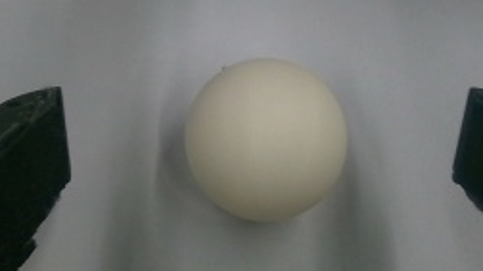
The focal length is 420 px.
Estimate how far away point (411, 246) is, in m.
0.115
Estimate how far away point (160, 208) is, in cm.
11.7
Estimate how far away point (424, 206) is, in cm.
12.0
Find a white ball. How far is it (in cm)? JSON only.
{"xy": [265, 139], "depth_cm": 9.1}
